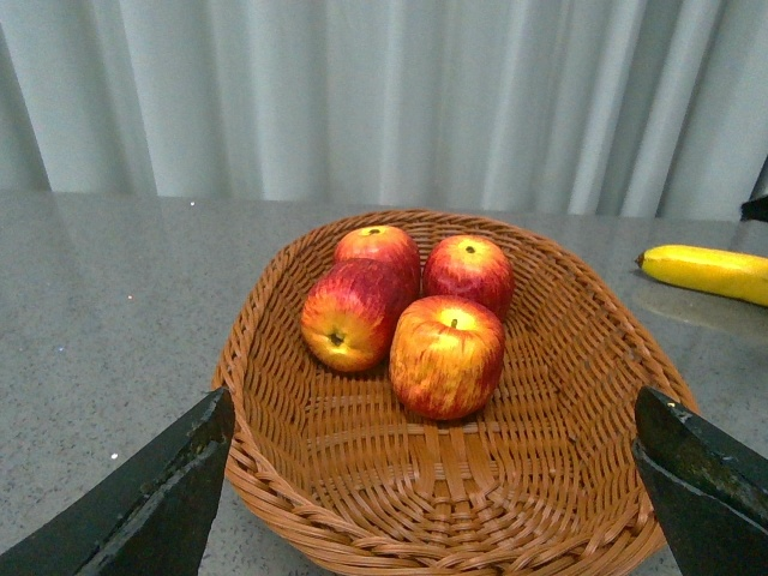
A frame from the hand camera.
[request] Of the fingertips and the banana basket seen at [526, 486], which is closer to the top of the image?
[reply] The fingertips.
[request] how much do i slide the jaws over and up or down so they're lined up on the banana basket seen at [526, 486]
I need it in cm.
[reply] 6.5 centimeters right / 14.0 centimeters down.
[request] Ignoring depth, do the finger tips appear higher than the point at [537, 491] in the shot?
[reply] Yes.
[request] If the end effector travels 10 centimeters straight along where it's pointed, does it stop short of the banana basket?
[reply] No.
